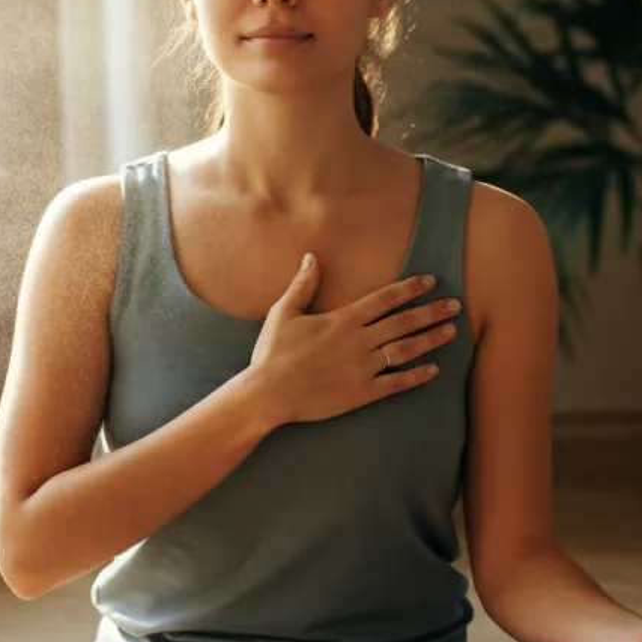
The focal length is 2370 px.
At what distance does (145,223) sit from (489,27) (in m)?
2.44

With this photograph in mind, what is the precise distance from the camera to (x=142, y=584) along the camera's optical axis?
6.02 feet

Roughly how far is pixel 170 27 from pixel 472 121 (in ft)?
2.18

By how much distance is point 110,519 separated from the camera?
172 cm

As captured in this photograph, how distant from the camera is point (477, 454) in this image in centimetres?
187

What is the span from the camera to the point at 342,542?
5.91 ft

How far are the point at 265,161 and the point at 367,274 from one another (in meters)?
0.13

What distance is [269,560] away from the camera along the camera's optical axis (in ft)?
5.88

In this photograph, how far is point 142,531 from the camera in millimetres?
1732

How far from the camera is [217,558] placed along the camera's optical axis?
180 centimetres

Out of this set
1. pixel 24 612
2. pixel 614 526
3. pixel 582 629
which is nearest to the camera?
pixel 582 629

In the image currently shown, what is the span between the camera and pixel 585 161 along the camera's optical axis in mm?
3878

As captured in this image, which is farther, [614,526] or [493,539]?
[614,526]

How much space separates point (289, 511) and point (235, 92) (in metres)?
0.34

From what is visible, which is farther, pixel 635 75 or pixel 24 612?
pixel 635 75

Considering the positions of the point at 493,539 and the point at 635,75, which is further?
the point at 635,75

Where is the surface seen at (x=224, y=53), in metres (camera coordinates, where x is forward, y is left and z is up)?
(1.80, 0.07, 0.20)

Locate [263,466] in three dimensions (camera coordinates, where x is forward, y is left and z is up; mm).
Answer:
(1798, 43, -111)

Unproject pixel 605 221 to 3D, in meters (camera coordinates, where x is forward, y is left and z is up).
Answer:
(4.29, -0.51, 0.18)

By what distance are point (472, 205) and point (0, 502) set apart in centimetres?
44

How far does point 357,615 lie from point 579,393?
2.58 m

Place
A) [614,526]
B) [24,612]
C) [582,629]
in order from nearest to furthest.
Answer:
[582,629]
[24,612]
[614,526]

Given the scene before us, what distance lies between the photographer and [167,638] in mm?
1842
